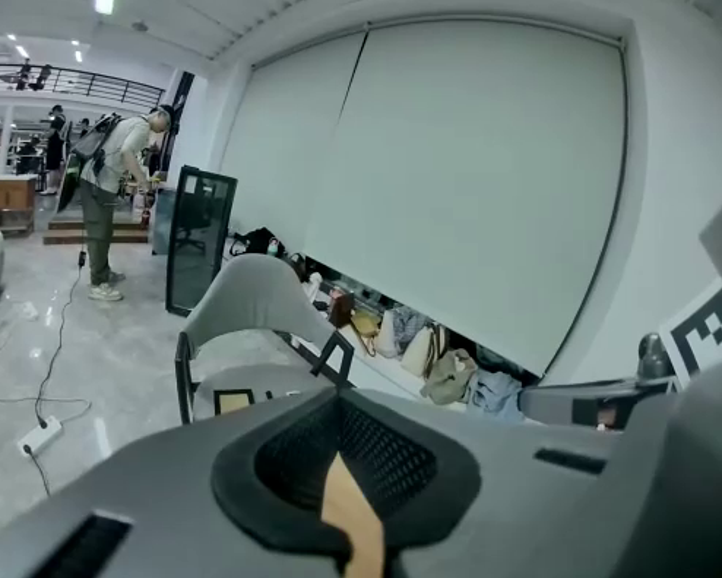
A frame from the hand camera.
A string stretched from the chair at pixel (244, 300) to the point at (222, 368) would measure 73 cm.
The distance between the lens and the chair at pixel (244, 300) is 70 cm.
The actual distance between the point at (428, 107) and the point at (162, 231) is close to 296 cm.
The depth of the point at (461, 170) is 106 cm.
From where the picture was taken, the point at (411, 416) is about 8 cm away.
